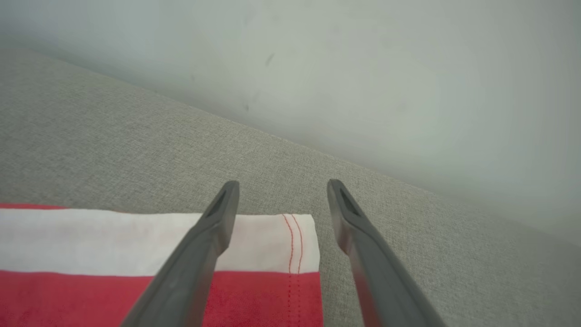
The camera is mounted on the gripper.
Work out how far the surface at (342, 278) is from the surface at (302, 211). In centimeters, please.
4.8
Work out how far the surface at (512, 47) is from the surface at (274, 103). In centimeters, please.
26.5
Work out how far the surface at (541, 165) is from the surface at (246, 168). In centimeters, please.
36.5
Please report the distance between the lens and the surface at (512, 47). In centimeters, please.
19.6
